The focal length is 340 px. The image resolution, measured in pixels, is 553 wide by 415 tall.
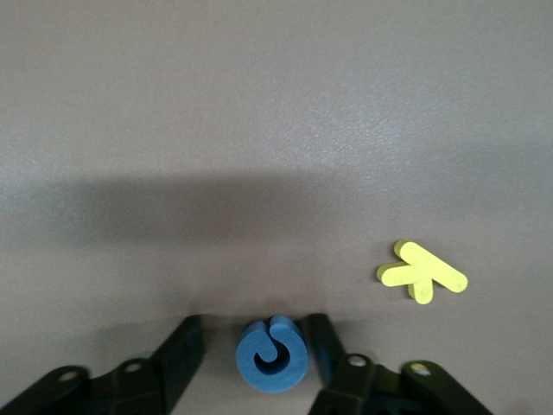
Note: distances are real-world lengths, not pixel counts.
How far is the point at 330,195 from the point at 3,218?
140mm

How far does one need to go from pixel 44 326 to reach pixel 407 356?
163 millimetres

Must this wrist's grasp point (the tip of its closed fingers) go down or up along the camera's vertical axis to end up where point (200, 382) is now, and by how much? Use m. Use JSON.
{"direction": "down", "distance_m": 0.019}

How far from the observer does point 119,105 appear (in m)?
0.137

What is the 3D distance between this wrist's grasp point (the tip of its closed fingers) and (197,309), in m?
0.034

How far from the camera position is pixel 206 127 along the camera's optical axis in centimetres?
13.9

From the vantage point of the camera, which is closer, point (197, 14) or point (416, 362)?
point (416, 362)

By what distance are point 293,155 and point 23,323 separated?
0.140 m

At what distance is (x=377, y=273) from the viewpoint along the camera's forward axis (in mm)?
145

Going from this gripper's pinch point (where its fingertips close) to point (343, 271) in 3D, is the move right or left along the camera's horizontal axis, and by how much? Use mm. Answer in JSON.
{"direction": "right", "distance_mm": 39}

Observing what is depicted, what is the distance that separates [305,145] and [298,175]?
1.3 centimetres

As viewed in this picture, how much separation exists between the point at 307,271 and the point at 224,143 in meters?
0.065

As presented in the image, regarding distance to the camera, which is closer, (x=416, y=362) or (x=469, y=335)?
(x=416, y=362)

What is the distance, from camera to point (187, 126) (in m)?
0.139

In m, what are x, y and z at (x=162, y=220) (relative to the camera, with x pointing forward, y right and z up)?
(0.143, -0.050, -0.005)

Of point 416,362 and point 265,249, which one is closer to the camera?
point 416,362

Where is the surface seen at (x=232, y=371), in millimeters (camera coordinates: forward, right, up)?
(150, -21, -73)

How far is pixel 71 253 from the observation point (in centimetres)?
14.4

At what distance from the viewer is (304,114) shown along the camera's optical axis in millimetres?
138

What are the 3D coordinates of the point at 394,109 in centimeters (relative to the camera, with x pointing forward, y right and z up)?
(13.8, 4.8, 4.1)

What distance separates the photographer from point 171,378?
120 millimetres

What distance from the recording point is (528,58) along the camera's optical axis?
13.6 centimetres

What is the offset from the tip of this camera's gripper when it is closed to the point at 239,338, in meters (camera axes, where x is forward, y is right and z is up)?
(-0.017, -0.006, 0.003)

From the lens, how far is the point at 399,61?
13.6 centimetres

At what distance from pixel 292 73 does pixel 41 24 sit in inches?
4.05
